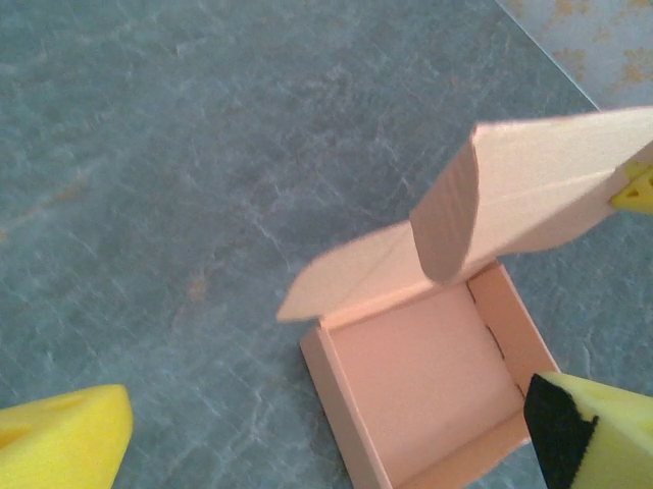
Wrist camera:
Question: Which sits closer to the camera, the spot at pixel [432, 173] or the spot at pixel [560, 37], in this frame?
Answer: The spot at pixel [432, 173]

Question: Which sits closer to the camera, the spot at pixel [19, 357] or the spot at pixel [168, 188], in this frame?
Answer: The spot at pixel [19, 357]

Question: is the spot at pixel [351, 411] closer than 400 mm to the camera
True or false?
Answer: True

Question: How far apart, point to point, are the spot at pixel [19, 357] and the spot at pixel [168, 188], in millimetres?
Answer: 127 mm

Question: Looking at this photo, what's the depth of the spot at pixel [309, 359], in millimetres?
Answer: 239 mm

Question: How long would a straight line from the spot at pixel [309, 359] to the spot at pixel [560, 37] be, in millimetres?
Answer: 653 mm

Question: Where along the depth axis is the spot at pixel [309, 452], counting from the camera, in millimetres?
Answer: 227 mm

